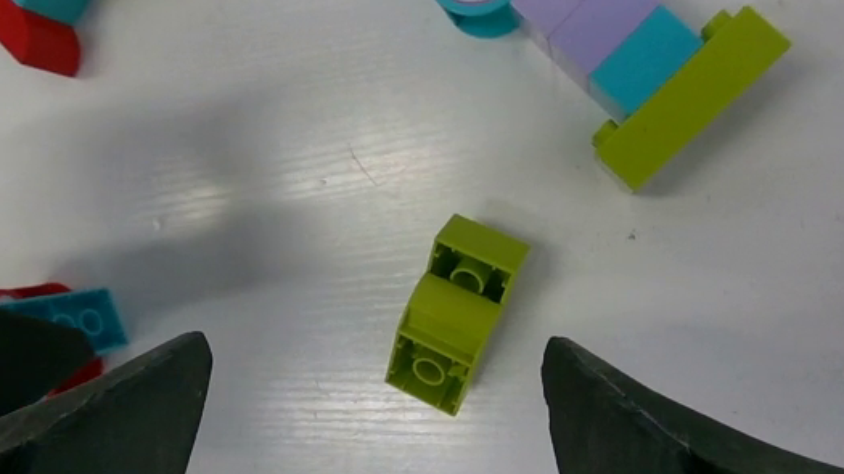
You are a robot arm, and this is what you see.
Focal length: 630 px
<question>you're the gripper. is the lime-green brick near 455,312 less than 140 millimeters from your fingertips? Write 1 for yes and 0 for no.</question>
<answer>1</answer>
